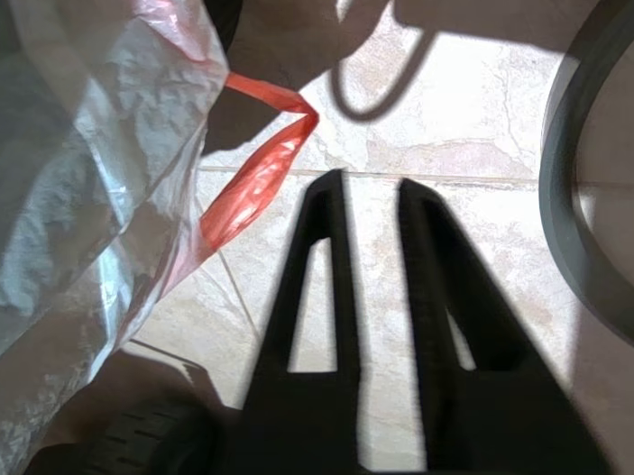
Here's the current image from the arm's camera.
camera depth of the point at x=197, y=317: 43.2 cm
Distance (the point at x=481, y=6, the point at x=457, y=108): 4.7 cm
lens-to-point at x=481, y=6 distance: 21.1 cm
